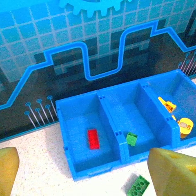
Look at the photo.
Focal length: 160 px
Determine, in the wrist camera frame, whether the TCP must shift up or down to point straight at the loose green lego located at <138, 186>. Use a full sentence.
The gripper, to aim squarely at the loose green lego located at <138, 186>, must move in the image down.
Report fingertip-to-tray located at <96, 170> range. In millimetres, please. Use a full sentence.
Measured at the fingertips, my distance to the tray located at <96, 170> is 380 mm.
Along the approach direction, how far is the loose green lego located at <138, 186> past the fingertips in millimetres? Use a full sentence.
The approach-axis offset between the TCP and the loose green lego located at <138, 186> is 209 mm.
